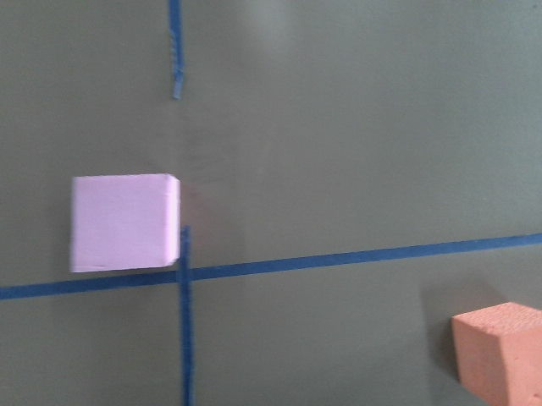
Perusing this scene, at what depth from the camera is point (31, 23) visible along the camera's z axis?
1.016 feet

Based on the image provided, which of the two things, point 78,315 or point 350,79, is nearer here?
point 78,315

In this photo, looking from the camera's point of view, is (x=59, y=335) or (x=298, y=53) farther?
(x=298, y=53)

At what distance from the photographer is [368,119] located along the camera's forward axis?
0.35 metres

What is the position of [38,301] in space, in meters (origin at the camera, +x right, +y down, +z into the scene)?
(-0.179, 0.074, 0.302)

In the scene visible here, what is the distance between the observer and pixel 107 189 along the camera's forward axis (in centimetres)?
25.6

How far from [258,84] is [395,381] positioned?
0.28 meters

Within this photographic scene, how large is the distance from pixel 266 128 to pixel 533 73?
263 mm

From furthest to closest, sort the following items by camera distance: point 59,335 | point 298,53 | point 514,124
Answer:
point 514,124, point 298,53, point 59,335

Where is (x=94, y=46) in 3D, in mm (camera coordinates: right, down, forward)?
(-142, -127, 316)

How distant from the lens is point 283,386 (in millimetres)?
325

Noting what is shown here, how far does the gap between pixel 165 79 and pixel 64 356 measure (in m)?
0.23

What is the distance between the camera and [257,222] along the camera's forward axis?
32.8 centimetres

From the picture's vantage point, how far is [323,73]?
34.2 centimetres

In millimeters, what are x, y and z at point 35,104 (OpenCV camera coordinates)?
(-185, -79, 307)

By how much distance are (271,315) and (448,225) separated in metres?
0.18

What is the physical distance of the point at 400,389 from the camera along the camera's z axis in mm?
339

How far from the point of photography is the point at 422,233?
34.8cm

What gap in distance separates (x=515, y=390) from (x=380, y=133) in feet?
0.73

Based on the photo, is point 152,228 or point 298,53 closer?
point 152,228

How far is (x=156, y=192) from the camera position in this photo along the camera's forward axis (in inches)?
10.23

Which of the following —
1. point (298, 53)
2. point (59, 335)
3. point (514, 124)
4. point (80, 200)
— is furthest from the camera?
point (514, 124)

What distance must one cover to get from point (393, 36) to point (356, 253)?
0.644 feet
